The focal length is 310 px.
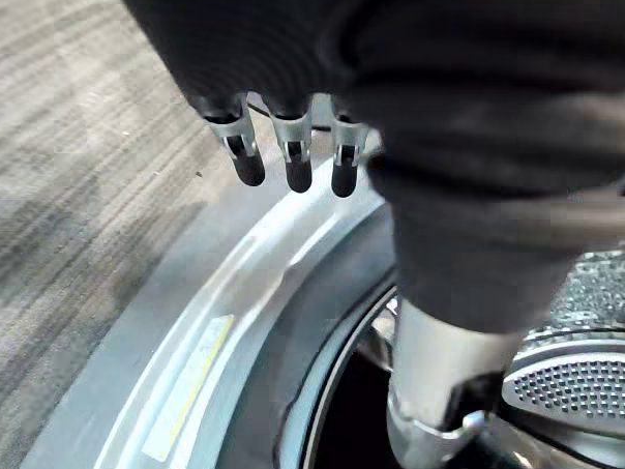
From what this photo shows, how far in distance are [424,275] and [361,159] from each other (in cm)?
10.7

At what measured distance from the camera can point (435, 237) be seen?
0.173 ft

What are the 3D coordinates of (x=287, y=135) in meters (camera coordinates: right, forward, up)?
(-0.012, 0.149, 0.046)

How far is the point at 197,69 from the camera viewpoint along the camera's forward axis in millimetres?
66

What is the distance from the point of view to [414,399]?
7.6 cm

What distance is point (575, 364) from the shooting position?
1.569ft

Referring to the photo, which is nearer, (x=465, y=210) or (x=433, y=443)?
(x=465, y=210)

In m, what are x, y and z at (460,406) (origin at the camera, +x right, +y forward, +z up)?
(0.035, 0.072, -0.041)

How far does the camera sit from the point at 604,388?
454mm

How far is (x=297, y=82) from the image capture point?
0.201ft

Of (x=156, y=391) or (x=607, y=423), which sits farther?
(x=607, y=423)

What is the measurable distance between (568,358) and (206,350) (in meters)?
0.600

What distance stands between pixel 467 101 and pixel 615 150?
2.0 centimetres

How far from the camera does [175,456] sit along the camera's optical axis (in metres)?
0.109

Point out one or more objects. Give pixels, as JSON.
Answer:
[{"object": "washing machine", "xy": [240, 312]}]

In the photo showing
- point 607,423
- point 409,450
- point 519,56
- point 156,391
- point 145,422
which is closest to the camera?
point 519,56

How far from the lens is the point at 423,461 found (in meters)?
0.086

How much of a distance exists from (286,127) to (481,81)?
109 mm
